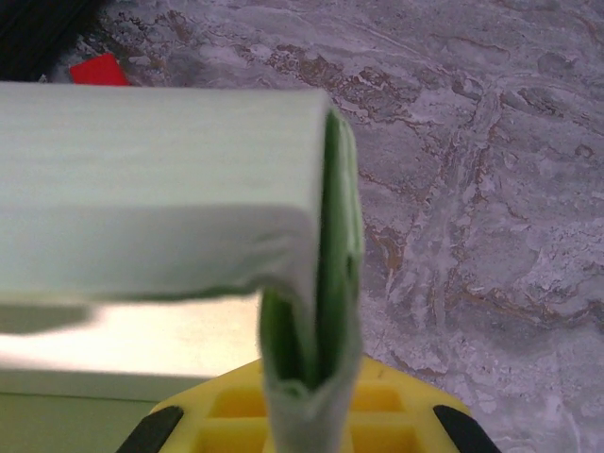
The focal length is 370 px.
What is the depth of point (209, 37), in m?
0.29
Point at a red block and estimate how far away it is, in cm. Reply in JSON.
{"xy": [101, 70], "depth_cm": 24.7}
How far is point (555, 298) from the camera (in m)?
0.27
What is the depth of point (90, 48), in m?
0.28
